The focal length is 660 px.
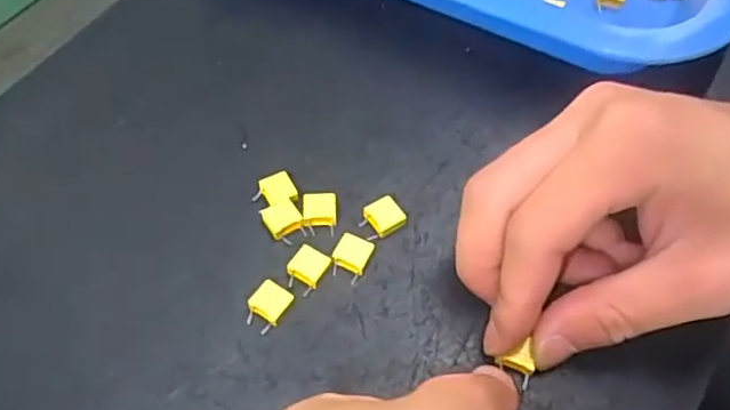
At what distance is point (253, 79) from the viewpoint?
303 millimetres

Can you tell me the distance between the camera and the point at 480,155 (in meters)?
0.287

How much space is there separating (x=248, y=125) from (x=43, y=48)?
0.122m

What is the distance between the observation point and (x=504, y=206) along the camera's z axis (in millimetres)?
221

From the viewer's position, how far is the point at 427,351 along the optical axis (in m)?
0.238

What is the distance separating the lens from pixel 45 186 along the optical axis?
0.282 meters

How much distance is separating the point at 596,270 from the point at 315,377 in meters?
0.108

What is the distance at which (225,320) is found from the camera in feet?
0.799

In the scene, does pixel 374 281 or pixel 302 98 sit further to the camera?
pixel 302 98

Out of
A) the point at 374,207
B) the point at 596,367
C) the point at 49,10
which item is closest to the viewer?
the point at 596,367

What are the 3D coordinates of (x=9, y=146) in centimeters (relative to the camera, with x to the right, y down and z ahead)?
(-16.2, -2.7, 28.9)

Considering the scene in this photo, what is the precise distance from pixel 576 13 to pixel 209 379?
0.809 feet

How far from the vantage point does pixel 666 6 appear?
13.22 inches

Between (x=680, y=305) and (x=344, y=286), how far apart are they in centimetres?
11.4

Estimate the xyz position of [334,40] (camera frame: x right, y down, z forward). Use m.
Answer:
(-0.015, -0.080, 0.320)

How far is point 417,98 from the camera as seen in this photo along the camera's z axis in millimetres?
300

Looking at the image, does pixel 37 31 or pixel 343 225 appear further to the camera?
pixel 37 31

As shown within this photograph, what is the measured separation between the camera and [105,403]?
0.226m

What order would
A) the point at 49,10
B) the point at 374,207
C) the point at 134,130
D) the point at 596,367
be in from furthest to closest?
the point at 49,10
the point at 134,130
the point at 374,207
the point at 596,367

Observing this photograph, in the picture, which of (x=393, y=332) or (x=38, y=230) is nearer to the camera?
(x=393, y=332)

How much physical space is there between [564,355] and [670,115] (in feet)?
0.283

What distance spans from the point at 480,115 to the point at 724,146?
4.35 inches

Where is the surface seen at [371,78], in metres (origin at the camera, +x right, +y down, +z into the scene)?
(0.003, -0.059, 0.307)
